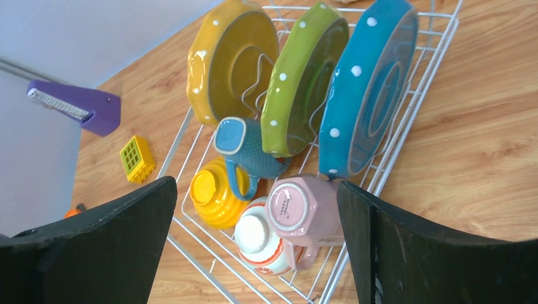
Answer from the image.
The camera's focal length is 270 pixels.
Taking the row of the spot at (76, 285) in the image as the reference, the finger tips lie above it.
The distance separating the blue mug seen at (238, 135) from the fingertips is 196 millimetres.
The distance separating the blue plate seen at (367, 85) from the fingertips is 123 millimetres.
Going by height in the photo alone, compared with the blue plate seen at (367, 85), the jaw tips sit lower.
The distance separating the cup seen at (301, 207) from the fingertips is 123 millimetres.
